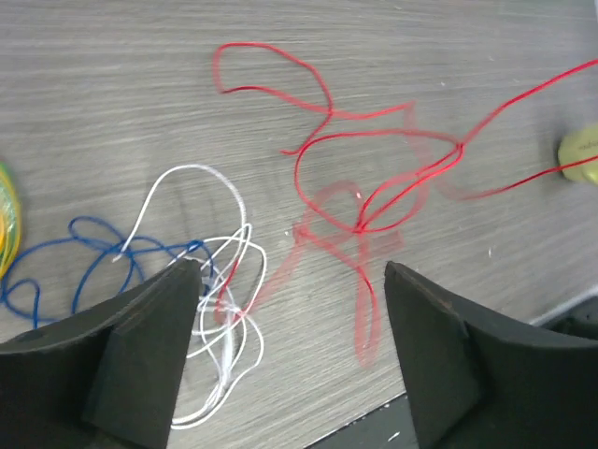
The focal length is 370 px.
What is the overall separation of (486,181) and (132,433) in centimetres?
42.3

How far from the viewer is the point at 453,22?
0.41 metres

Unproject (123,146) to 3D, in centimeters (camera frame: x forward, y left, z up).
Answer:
(25.0, 12.1, 5.5)

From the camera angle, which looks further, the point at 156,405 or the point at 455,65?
the point at 455,65

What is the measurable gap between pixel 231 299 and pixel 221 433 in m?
0.10

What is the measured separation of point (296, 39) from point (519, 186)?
1.033ft

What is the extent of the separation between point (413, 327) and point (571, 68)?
0.59 m

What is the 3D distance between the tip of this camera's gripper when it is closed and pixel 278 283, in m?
0.15

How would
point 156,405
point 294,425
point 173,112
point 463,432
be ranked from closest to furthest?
point 463,432 → point 156,405 → point 173,112 → point 294,425

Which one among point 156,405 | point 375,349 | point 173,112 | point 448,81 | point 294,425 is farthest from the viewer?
point 448,81

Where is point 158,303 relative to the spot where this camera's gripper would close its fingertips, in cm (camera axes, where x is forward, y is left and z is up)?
(-4.7, 3.6, -0.3)

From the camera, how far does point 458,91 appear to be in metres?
0.40

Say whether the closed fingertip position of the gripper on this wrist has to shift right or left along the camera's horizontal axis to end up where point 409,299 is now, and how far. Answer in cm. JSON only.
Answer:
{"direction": "right", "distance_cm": 3.8}

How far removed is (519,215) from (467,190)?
0.09 m

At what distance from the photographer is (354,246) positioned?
327mm

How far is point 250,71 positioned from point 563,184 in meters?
0.44

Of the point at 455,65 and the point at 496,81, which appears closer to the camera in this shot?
the point at 455,65

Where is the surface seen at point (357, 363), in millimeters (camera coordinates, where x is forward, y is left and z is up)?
(320, -50, -119)

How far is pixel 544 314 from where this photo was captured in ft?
1.45

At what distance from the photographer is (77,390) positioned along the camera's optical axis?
0.07 metres

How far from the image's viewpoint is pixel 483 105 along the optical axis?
421mm

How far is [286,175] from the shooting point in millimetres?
303

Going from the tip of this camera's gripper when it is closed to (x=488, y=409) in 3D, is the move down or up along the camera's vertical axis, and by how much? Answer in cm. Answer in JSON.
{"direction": "down", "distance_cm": 1.7}

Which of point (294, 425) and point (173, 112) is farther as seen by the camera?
point (294, 425)

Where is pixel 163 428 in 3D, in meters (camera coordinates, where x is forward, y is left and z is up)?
(0.109, 0.041, -0.061)

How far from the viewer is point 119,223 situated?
0.804 ft

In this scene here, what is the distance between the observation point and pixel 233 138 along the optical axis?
11.22 inches
